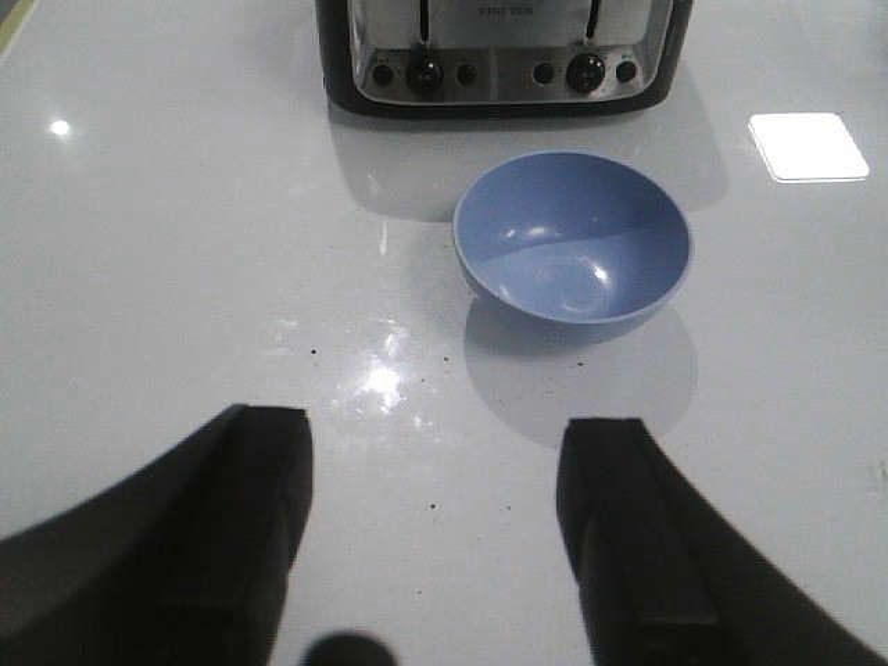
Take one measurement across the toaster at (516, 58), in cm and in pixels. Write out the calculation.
Actual size ≈ 25.6 cm
Endpoints: (322, 58), (677, 58)
Size in the image = 677 - 322 = 355 px
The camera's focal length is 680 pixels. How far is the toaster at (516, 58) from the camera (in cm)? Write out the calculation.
Distance from the camera = focal length * actual size / size in the image = 680 * 25.6 / 355 = 49.0 cm
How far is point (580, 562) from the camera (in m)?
0.098
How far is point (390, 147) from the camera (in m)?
0.516
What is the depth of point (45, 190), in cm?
48.7
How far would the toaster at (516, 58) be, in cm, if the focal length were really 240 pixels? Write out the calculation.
Distance from the camera = focal length * actual size / size in the image = 240 * 25.6 / 355 = 17.3 cm
